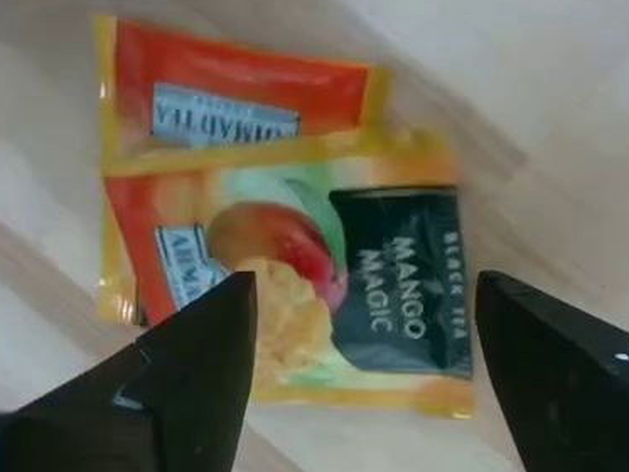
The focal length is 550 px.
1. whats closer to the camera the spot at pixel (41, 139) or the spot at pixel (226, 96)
the spot at pixel (226, 96)
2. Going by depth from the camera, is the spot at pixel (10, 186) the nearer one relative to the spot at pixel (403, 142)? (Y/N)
N
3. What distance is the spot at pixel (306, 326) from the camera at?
approx. 124 mm
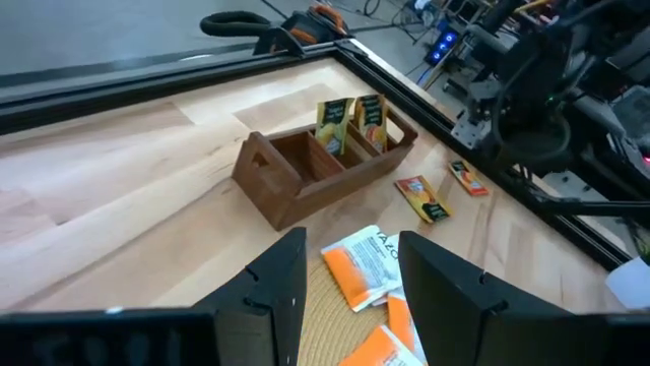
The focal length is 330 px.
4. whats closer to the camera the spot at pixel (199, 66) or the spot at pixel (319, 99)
the spot at pixel (199, 66)
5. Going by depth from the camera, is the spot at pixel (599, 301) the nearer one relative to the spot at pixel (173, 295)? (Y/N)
N
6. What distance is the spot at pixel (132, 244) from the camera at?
approx. 248 mm
